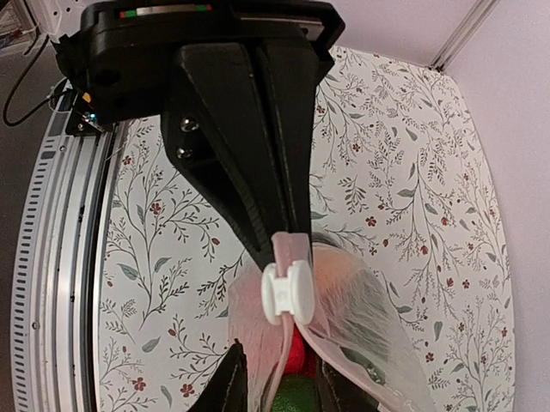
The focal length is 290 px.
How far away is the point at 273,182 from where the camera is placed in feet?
0.27

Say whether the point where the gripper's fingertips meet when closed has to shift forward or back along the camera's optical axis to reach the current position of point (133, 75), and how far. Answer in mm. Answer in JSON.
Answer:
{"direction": "back", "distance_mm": 18}

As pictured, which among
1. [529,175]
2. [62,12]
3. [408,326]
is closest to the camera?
[62,12]

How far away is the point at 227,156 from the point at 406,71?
2.137ft

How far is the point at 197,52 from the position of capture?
0.07 m

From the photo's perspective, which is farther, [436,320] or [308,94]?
[436,320]

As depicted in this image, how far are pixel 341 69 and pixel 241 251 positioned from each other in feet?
1.33

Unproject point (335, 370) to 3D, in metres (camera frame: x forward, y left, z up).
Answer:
(0.072, -0.017, -0.047)

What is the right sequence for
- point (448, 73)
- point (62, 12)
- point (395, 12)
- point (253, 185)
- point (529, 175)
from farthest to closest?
1. point (448, 73)
2. point (395, 12)
3. point (529, 175)
4. point (62, 12)
5. point (253, 185)

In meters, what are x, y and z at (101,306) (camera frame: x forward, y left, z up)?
(0.320, 0.227, -0.134)

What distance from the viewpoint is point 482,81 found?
0.52 metres

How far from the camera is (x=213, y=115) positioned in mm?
75

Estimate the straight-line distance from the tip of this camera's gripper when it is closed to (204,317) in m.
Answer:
0.28

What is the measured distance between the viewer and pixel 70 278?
0.32 meters

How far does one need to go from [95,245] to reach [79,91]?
0.809 ft

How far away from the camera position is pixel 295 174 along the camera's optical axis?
85mm

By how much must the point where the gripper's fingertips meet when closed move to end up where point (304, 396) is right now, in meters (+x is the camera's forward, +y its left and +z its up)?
(0.088, -0.019, -0.088)

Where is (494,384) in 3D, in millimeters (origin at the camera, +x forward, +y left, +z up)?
(356, -395, -326)

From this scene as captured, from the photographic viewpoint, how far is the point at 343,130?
476 millimetres

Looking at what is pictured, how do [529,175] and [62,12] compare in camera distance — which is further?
[529,175]

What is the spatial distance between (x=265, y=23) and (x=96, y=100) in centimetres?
6.3

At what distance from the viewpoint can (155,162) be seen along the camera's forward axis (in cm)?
40.1

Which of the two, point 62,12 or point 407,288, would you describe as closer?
point 62,12

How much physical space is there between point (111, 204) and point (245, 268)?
0.21m

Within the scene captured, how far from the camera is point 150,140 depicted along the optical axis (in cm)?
41.2

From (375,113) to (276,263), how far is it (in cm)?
50.4

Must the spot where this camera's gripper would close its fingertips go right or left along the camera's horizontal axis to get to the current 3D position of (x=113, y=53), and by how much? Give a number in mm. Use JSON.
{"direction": "left", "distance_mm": 45}
